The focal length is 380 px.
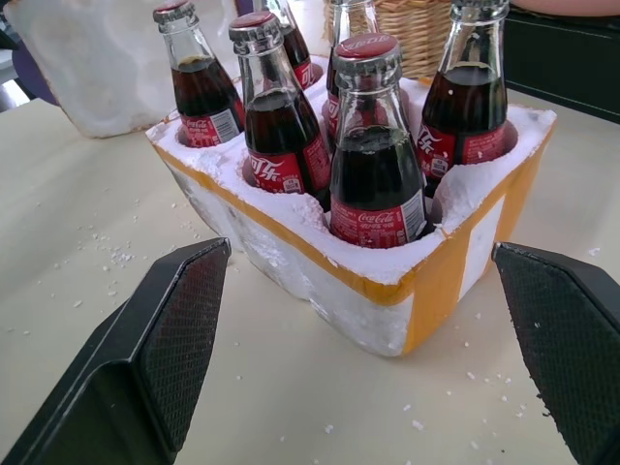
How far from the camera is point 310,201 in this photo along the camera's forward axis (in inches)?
8.60

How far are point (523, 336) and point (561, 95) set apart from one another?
42.5 centimetres

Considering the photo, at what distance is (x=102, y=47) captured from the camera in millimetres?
466

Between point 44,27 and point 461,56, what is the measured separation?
478mm

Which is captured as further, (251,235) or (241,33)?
(251,235)

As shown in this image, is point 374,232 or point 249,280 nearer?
point 374,232

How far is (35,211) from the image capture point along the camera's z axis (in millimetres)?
451

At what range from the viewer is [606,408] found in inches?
2.46

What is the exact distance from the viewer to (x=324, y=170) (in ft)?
0.792

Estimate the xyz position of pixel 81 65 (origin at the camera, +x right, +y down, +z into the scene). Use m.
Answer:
(-0.279, -0.208, 0.472)

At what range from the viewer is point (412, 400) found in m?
0.231

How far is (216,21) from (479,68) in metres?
0.392

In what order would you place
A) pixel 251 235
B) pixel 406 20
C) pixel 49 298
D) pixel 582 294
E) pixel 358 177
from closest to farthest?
pixel 582 294
pixel 358 177
pixel 251 235
pixel 49 298
pixel 406 20

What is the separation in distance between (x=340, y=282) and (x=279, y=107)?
0.339ft

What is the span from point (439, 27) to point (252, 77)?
364mm

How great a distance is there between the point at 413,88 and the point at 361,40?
5.24 inches

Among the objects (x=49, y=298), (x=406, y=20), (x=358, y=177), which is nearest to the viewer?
(x=358, y=177)

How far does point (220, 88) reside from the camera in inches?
10.65

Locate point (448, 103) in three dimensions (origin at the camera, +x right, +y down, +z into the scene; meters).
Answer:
(0.077, -0.070, 0.205)

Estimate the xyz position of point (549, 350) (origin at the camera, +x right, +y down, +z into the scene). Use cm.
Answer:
(5.0, 2.4, 7.7)

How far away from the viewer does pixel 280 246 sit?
23.5 cm

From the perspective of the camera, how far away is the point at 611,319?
0.063 meters
